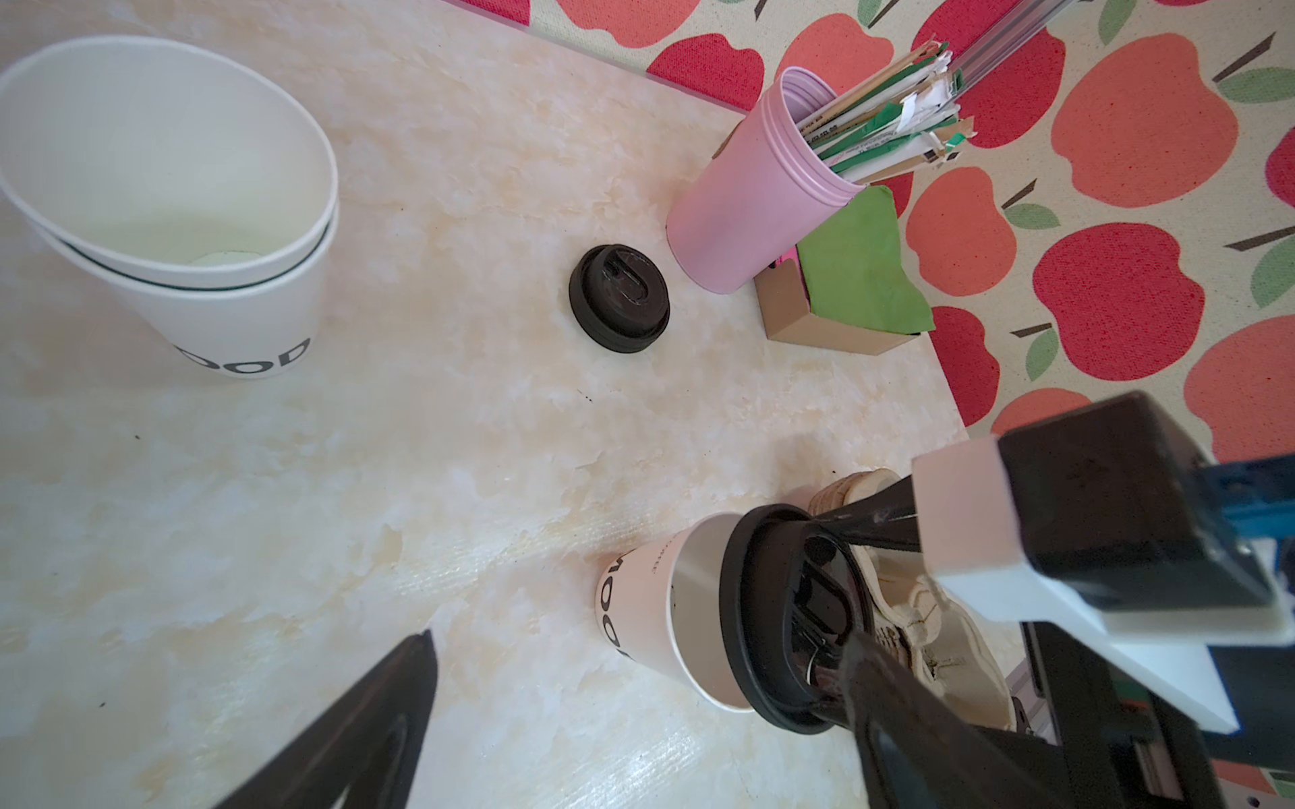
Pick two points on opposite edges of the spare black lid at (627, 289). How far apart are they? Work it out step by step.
True size ~ 8.5 cm
Opposite edges: (585, 332), (654, 263)
Size in the image = sqrt((654 - 585)**2 + (332 - 263)**2) = 98 px
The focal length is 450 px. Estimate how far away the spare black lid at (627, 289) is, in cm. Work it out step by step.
Depth = focal length * true size / size in the image = 450 * 8.5 / 98 = 39.0 cm
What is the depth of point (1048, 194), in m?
0.619
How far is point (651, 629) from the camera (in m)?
0.228
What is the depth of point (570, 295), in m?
0.372
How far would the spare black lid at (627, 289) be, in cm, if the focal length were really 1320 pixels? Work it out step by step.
Depth = focal length * true size / size in the image = 1320 * 8.5 / 98 = 114.5 cm
